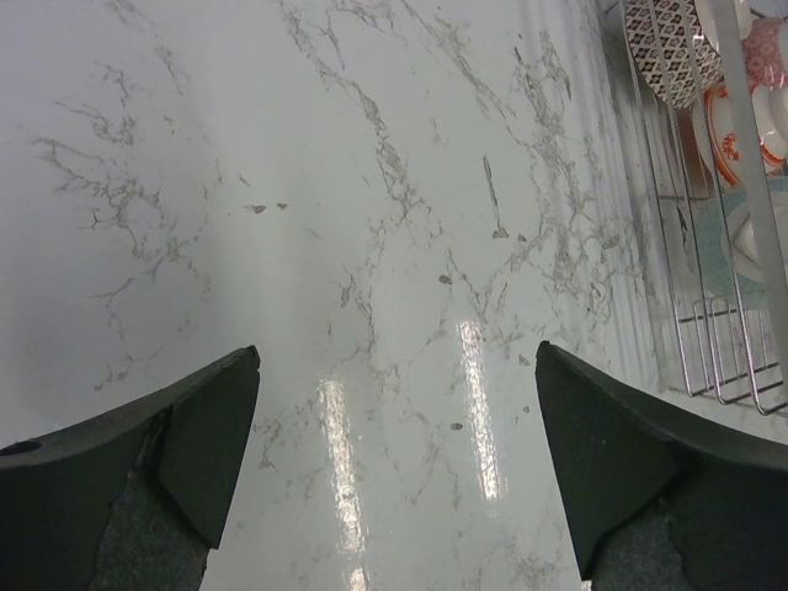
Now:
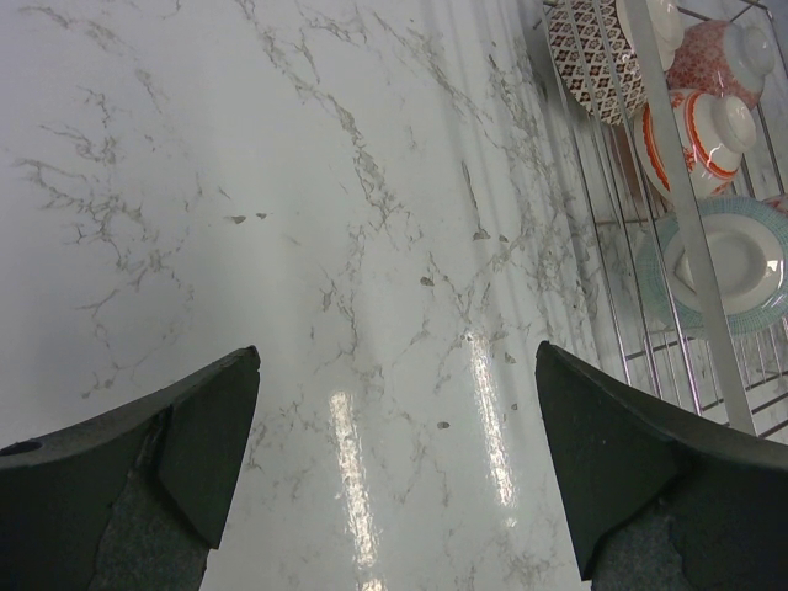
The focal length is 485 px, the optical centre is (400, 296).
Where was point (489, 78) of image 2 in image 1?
[514, 71]
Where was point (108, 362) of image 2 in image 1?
[122, 354]
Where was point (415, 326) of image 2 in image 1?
[432, 325]
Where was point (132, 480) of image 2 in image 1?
on the gripper
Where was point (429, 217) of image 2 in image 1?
[449, 213]
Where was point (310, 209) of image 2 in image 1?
[331, 201]
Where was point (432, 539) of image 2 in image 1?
[442, 541]
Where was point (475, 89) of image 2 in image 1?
[500, 82]
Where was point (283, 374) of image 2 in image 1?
[299, 371]
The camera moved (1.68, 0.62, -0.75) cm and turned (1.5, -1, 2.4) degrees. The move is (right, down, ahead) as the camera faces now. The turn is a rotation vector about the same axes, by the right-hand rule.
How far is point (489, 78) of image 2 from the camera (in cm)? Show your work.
Match in image 1: (514, 71)
Lens distortion: small
With the camera's turn undone = (514, 71) rotated by (-1.5, 1, -2.4) degrees = (512, 81)
Parallax in x = 512 - 489 = 23 px
Pixels from centre = 512 - 400 = 112 px
Depth = (focal length · move right - pixels from centre · move ahead) / parallax = (485 · 1.68 - 112 · (-0.75)) / 23 = (814.8 - (-84)) / 23 = 898.8 / 23 = 39.1 cm
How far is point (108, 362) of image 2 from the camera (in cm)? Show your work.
Match in image 1: (122, 354)
Lens distortion: small
With the camera's turn undone = (122, 354) rotated by (-1.5, 1, -2.4) degrees = (135, 378)
Parallax in x = 135 - 108 = 27 px
Pixels from centre = 135 - 400 = -265 px
Depth = (focal length · move right - pixels from centre · move ahead) / parallax = (485 · 1.68 - (-265) · (-0.75)) / 27 = (814.8 - 198.75) / 27 = 616.05 / 27 = 22.8 cm
